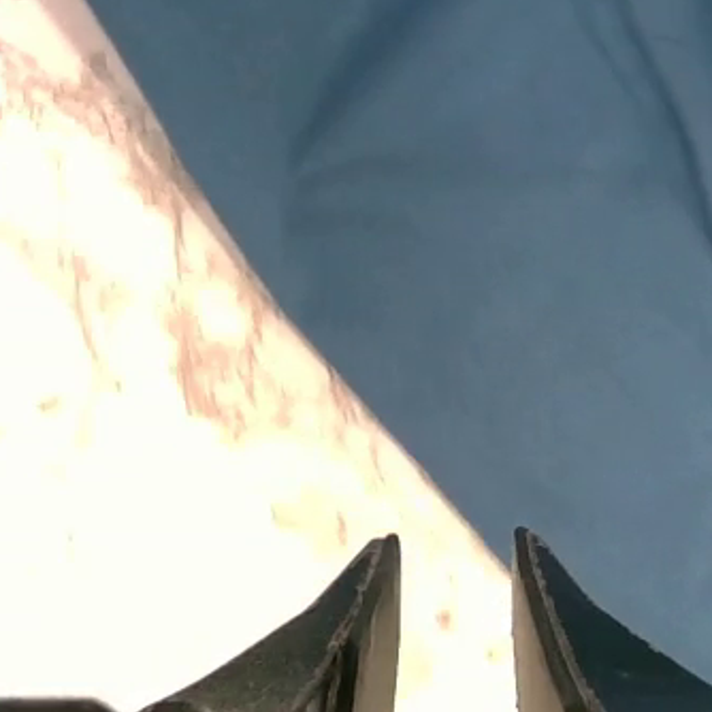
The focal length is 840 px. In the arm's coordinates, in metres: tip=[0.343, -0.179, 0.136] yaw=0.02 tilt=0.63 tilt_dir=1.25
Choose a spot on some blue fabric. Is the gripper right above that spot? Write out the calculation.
Blue fabric: at (642, 218)
Spot straight below the gripper: (366, 398)
Offset right in the picture: about 0.089 m
Offset up in the picture: about 0.053 m
Picture right, in the arm's axes = (cos(yaw), sin(yaw)) = (cos(0.02), sin(0.02)) = (1.000, 0.020)
Picture up, in the arm's axes = (-sin(yaw), cos(yaw)) = (-0.020, 1.000)
Move = offset right * picture right + offset up * picture up = 0.089 * (1.000, 0.020) + 0.053 * (-0.020, 1.000) = (0.088, 0.055) m
Target = tip + move = (0.343, -0.179) + (0.088, 0.055) = (0.431, -0.124) m
Distance to move = sqrt(0.088^2 + 0.055^2) = 0.104 m
Lined up (within 0.02 m)? 0.104 >= 0.02, so no
